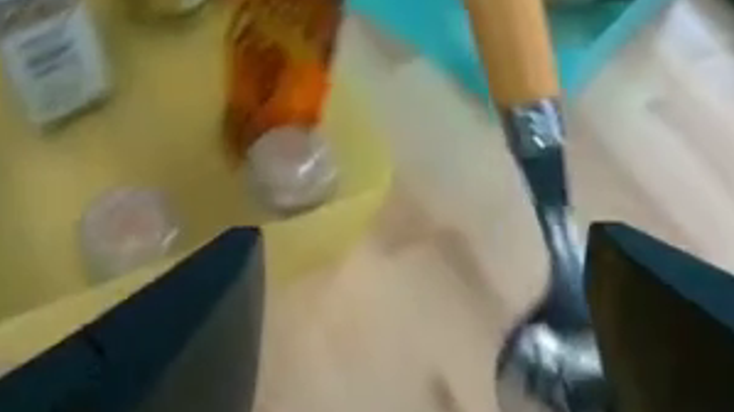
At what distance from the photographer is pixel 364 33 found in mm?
440

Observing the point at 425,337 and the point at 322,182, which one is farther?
the point at 425,337

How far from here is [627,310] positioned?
10.4 centimetres

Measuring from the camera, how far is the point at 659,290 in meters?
0.093

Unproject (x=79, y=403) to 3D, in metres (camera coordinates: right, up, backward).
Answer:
(-0.022, -0.015, -0.063)

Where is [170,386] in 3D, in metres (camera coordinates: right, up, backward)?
(-0.017, -0.015, -0.069)

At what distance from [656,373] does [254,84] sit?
28.4cm

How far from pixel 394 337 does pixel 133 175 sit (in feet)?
0.480

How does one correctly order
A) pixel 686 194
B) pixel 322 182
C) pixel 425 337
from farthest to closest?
pixel 686 194 → pixel 425 337 → pixel 322 182

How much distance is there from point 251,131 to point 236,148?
0.019m

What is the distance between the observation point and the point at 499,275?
14.75 inches

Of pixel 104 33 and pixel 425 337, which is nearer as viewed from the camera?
pixel 425 337

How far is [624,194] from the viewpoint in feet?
1.313

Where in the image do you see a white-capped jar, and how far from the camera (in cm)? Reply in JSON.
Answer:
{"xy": [28, 6], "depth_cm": 32.1}

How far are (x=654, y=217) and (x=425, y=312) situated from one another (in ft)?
0.415

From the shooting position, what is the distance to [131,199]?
1.024ft

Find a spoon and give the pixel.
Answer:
(514, 116)

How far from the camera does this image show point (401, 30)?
1.424 feet

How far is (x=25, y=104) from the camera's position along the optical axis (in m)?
0.367

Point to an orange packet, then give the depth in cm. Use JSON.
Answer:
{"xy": [273, 40], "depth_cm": 32.9}
